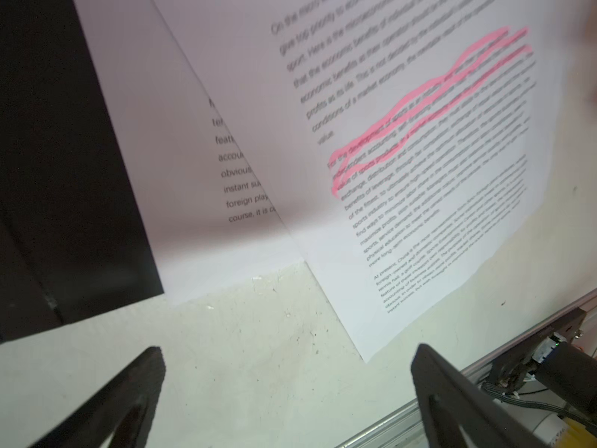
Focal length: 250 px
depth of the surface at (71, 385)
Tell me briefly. Looks like 10.8 cm.
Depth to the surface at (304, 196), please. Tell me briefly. Approximately 12.7 cm.
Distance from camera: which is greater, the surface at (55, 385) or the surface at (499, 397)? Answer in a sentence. It's the surface at (499, 397).
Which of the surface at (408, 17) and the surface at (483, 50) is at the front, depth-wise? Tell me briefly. Closer: the surface at (408, 17)
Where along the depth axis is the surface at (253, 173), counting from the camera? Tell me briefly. Close to 11.0 cm.
